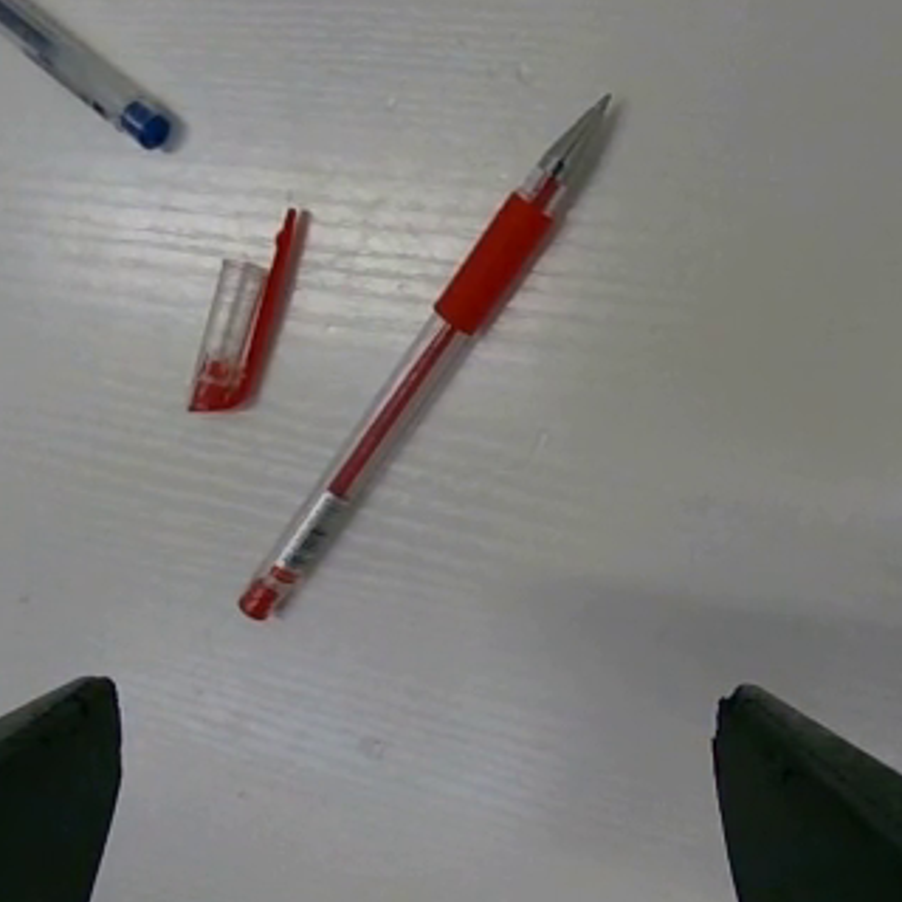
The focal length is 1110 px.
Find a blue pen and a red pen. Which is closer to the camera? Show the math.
Blue pen: at (71, 63), depth ≈ 24.7 cm
Red pen: at (522, 226), depth ≈ 22.3 cm
Depths: 22.3 < 24.7
Closer to the camera: red pen
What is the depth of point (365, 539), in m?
0.254
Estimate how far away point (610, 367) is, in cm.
23.0
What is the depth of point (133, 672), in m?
0.279
